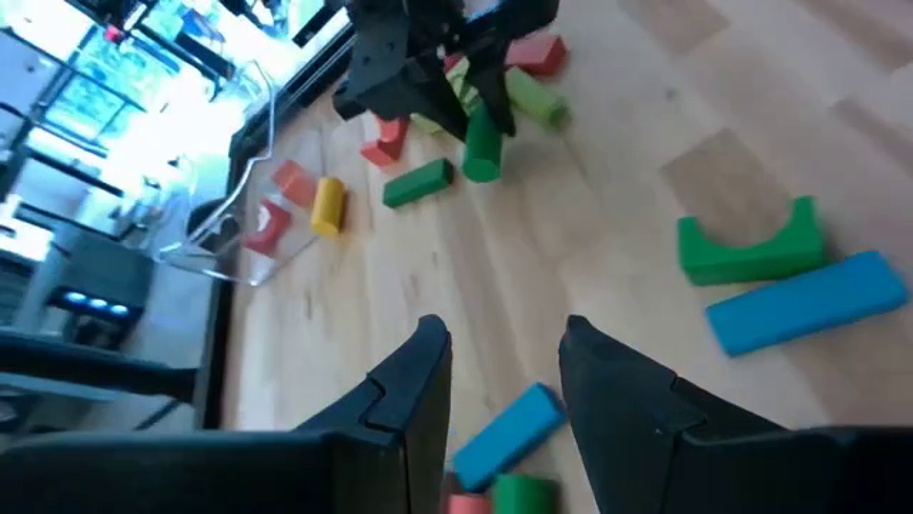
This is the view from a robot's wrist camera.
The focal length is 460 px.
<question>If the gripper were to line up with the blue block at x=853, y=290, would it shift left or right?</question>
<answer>right</answer>
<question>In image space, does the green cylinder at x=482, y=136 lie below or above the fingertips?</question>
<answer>above</answer>
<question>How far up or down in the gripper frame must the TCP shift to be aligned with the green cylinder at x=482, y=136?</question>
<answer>2.4 cm up</answer>
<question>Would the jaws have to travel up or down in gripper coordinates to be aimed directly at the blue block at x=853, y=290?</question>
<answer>down</answer>
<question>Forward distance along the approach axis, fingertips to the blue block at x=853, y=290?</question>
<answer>9.0 cm</answer>
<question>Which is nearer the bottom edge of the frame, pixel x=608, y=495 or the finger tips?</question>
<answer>pixel x=608, y=495</answer>
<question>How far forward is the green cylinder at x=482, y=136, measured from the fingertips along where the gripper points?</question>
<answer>27.0 cm</answer>
